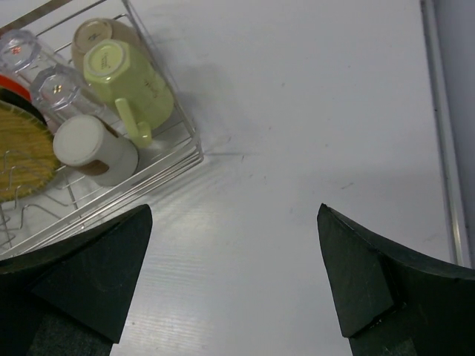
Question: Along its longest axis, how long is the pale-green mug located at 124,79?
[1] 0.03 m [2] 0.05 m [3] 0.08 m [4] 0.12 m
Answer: 4

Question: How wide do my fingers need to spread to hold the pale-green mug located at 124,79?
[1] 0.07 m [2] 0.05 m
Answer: 1

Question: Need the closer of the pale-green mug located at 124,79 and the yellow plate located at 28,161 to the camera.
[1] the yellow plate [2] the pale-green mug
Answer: 2

